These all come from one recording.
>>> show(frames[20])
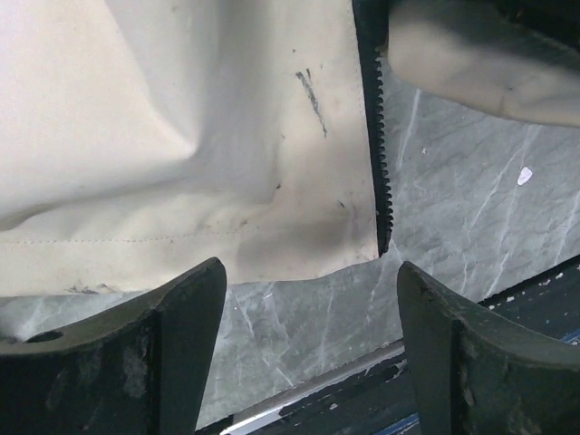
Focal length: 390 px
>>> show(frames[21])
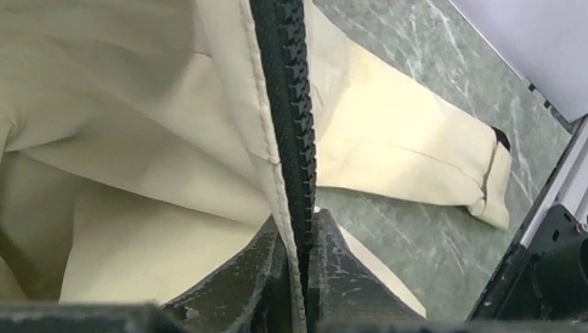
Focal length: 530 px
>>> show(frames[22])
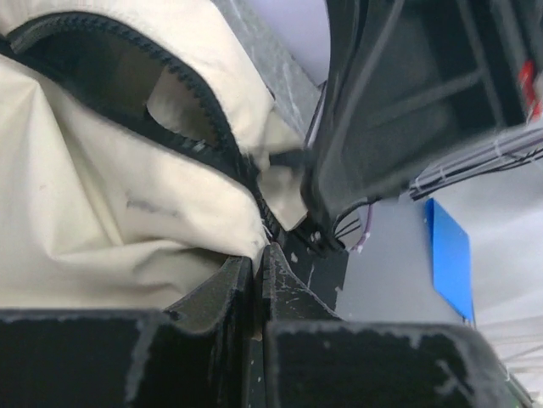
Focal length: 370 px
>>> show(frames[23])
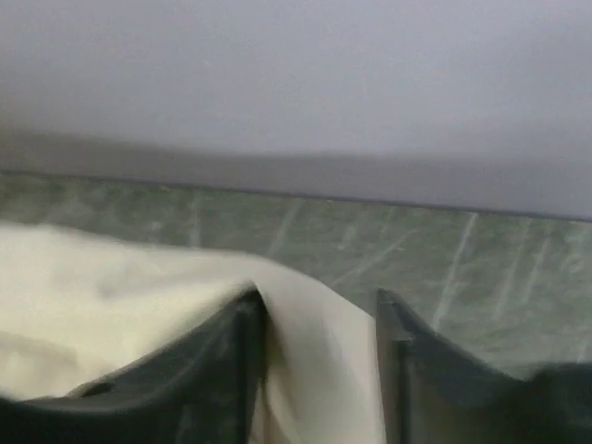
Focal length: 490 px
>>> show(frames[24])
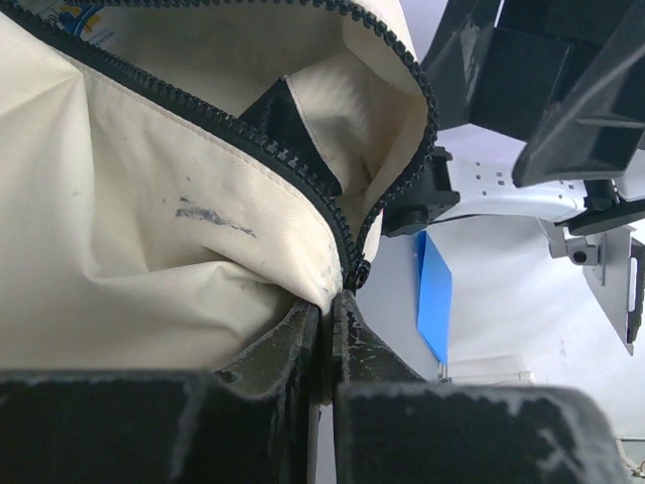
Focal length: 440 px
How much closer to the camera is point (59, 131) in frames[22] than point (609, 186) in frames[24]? 13.8 inches.
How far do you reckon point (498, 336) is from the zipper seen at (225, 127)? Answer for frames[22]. 65.8 inches.
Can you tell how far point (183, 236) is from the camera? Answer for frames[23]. 17.2 inches.
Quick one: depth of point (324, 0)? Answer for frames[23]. 9.3 inches.
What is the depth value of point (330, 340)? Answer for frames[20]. 8.5 inches.
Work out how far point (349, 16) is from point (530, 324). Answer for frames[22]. 64.5 inches.
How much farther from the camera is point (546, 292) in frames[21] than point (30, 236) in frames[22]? 12.8 inches.
